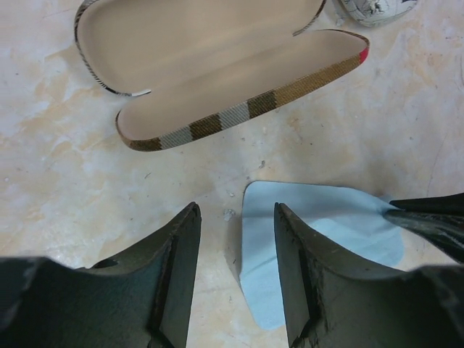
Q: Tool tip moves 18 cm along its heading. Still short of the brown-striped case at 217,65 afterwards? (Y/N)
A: N
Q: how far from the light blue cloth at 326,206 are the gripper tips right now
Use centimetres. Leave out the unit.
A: 9.5
